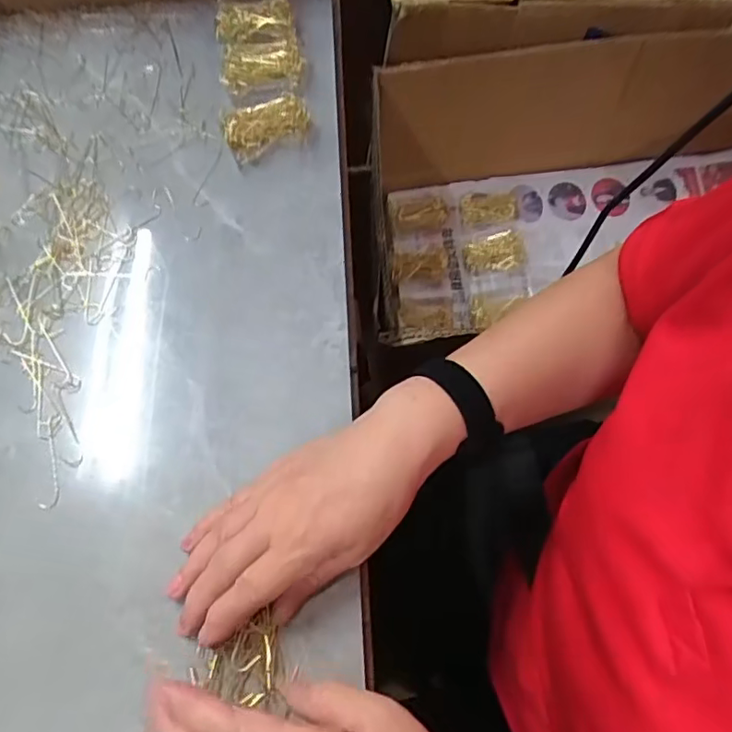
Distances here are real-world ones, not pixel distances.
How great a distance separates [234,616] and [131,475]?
123mm

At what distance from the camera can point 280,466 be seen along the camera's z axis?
0.35 meters

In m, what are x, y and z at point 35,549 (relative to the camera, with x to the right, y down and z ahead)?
(-0.203, 0.112, 0.357)

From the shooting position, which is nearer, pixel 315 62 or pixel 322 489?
pixel 322 489

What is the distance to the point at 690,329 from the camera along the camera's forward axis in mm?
271

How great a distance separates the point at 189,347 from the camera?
16.22 inches

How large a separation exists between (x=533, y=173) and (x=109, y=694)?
29.08 inches

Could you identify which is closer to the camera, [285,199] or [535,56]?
[285,199]

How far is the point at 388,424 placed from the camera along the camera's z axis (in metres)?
0.34

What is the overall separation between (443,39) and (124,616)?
0.73 meters

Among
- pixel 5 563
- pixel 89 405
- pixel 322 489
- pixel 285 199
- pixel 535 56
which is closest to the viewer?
pixel 322 489

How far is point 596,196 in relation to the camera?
0.78m

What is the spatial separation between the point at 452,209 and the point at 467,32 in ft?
0.72

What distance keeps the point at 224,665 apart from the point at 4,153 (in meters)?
0.46

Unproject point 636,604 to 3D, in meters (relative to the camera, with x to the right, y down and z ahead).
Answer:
(0.115, 0.101, 0.246)

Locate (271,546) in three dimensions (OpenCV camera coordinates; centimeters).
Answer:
(-5.0, 9.6, 30.9)

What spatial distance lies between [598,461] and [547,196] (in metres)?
0.58

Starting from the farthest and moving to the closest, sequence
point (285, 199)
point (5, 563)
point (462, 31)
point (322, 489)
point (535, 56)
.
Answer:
point (462, 31) → point (535, 56) → point (285, 199) → point (5, 563) → point (322, 489)

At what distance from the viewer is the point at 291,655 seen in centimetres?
32.3

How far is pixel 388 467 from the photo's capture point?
32.2cm

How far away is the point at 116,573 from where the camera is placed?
0.35m

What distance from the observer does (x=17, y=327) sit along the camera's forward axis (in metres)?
0.43
